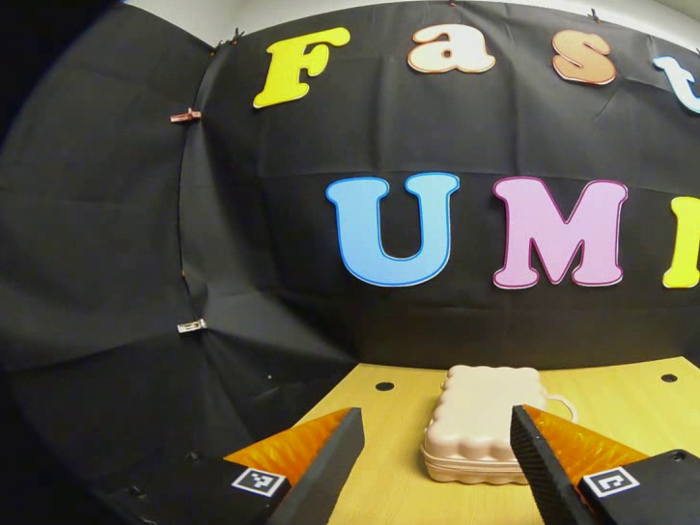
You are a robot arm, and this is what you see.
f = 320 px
Which one is more in the foreground, the point at 261,93 or the pale wooden tabletop @ 671,417? the pale wooden tabletop @ 671,417
Guess how far the point at 497,377 is from the lens. 0.606 meters
depth from camera for the point at 413,79 0.690 meters
Camera distance of the point at 503,229? 0.680 meters
From the point at 591,157, how far is the pale wooden tabletop @ 671,417? 0.801 meters
The point at 278,100 closer than the point at 591,157? no
Tell me the distance between the camera and the point at 603,90. 0.512 meters
Tell me how far it is between the point at 278,100 and the point at 413,79. 0.381 meters
